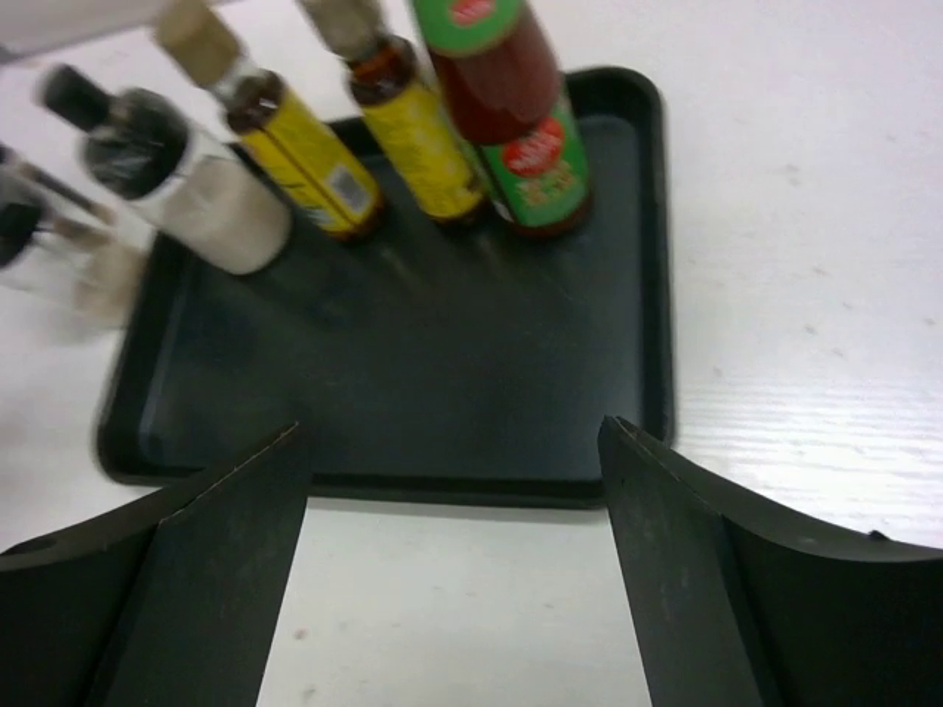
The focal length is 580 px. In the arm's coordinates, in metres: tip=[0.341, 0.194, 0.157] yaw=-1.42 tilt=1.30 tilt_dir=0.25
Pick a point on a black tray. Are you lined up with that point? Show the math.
Black tray: at (453, 368)
Where the gripper would land if lowered vertically: (558, 505)
Offset right in the picture ≈ -0.055 m
Offset up in the picture ≈ 0.077 m
Picture right, in the arm's axes = (cos(yaw), sin(yaw)) = (cos(-1.42), sin(-1.42)) = (0.150, -0.989)
Picture up, in the arm's axes = (-sin(yaw), cos(yaw)) = (0.989, 0.150)
Move = offset right × picture right + offset up × picture up = -0.055 × (0.150, -0.989) + 0.077 × (0.989, 0.150) = (0.068, 0.066) m
Goal = tip + move = (0.341, 0.194) + (0.068, 0.066) = (0.409, 0.260) m
Length of the move = √(0.068² + 0.066²) = 0.095 m
Lined up (within 0.02 m)? 0.095 ≥ 0.02, so no
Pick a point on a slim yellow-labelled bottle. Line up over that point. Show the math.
Slim yellow-labelled bottle: at (292, 146)
Where the gripper would land if lowered vertically: (558, 505)
Offset right in the picture ≈ -0.108 m
Offset up in the picture ≈ 0.174 m
Picture right, in the arm's axes = (cos(yaw), sin(yaw)) = (cos(-1.42), sin(-1.42)) = (0.150, -0.989)
Picture up, in the arm's axes = (-sin(yaw), cos(yaw)) = (0.989, 0.150)
Move = offset right × picture right + offset up × picture up = -0.108 × (0.150, -0.989) + 0.174 × (0.989, 0.150) = (0.156, 0.133) m
Goal = tip + move = (0.341, 0.194) + (0.156, 0.133) = (0.497, 0.327) m
Length of the move = √(0.156² + 0.133²) = 0.205 m
Lined up already (within 0.02 m)? 0.205 ≥ 0.02, so no
